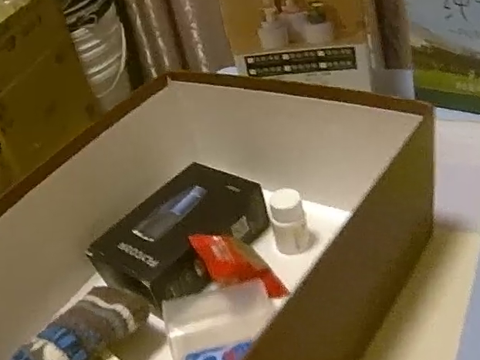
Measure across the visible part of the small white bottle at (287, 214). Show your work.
True size ≈ 5.2 cm
Edges: (281, 188), (297, 254)
Size in pixels = √((297 - 281)² + (254 - 188)²) = 68 px
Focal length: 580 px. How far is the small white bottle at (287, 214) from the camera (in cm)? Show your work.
Distance = focal length × true size / size in pixels = 580 × 5.2 / 68 = 44.4 cm
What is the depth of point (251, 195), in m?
0.445
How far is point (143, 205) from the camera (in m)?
0.462
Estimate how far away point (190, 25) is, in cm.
152.1
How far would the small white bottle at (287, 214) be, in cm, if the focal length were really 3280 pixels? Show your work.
Distance = focal length × true size / size in pixels = 3280 × 5.2 / 68 = 250.8 cm
